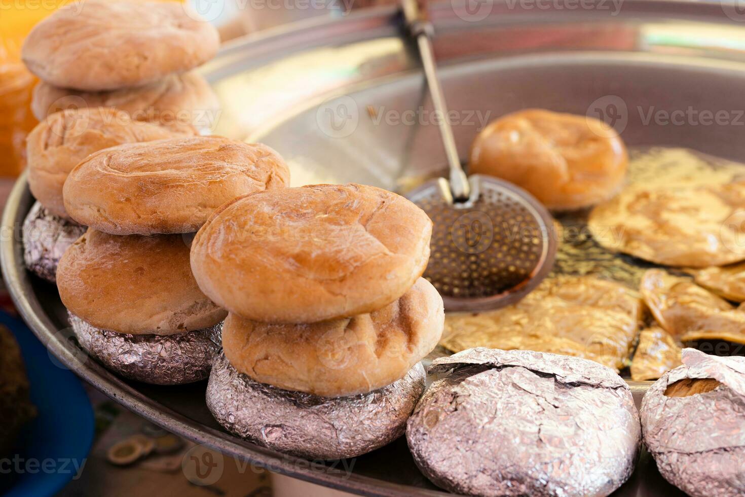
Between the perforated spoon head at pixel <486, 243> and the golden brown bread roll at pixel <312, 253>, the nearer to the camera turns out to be the golden brown bread roll.
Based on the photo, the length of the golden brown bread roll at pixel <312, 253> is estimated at 10.2 cm.
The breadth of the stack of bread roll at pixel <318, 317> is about 12.1 cm.
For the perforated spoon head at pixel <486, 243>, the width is 11.2 cm.
